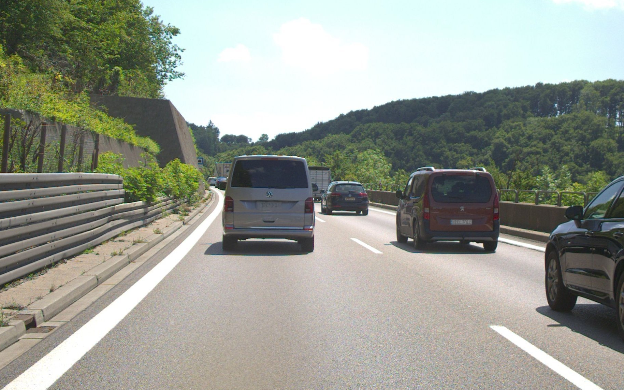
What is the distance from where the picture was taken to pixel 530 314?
527 inches

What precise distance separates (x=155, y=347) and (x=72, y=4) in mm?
56239

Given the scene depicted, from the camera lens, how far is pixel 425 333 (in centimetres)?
1136

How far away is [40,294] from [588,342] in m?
6.31

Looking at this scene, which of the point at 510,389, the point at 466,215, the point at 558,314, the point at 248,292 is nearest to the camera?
the point at 510,389

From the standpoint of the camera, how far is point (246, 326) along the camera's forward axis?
1191 centimetres

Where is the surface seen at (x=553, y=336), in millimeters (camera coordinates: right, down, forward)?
(2377, 1384, 11546)

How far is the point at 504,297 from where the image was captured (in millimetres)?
15337

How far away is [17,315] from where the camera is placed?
36.9ft

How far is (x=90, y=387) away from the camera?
845 centimetres

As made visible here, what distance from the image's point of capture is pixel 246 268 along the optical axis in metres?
19.1

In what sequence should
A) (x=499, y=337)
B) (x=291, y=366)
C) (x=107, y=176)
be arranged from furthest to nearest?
(x=107, y=176) > (x=499, y=337) > (x=291, y=366)

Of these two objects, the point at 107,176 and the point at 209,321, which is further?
the point at 107,176

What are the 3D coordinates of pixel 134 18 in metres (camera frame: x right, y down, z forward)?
(-11.84, -11.66, 77.87)

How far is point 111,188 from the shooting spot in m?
21.6

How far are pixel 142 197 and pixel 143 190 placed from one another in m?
0.20

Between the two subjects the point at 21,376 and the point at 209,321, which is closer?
the point at 21,376

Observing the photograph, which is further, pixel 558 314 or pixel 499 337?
pixel 558 314

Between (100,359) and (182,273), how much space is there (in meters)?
8.35

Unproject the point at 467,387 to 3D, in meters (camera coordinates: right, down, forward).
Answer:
(1.16, 1.43, 8.75)

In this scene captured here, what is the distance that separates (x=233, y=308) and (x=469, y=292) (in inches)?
153

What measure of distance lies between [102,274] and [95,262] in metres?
1.86

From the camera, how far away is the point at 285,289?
1571cm
